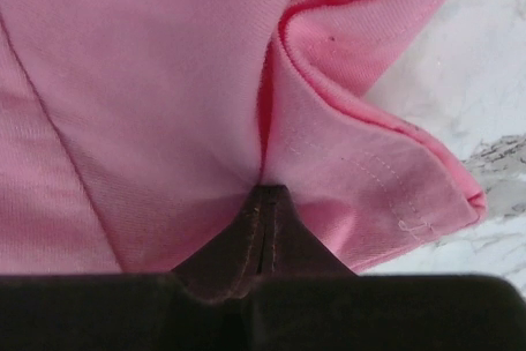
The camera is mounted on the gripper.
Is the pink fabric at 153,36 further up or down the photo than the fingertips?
up
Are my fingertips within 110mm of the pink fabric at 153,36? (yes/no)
yes
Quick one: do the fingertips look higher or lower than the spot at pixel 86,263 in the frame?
higher
